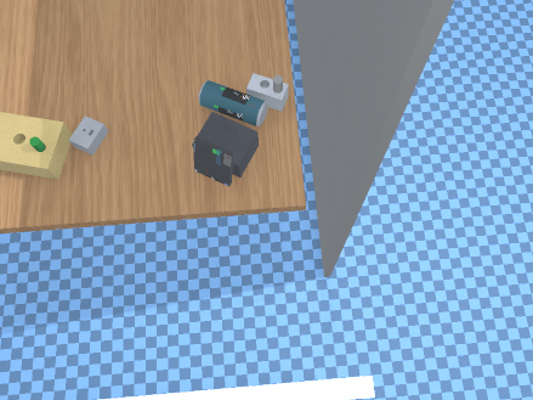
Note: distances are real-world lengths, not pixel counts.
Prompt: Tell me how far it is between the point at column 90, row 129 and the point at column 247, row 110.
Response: 31 centimetres

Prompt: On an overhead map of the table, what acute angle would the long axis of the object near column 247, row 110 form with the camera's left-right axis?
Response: 23°

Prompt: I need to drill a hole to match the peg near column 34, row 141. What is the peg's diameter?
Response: 2 centimetres

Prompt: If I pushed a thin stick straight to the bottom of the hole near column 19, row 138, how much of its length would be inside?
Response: 2 centimetres

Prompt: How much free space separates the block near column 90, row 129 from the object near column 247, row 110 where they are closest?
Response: 19 centimetres

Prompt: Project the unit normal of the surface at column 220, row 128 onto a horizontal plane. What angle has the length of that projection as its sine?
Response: 0°

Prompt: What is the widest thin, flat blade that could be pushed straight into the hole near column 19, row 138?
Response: 2 centimetres

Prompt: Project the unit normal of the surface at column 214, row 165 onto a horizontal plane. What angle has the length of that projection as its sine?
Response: 72°

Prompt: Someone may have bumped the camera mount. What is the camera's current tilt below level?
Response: 68°

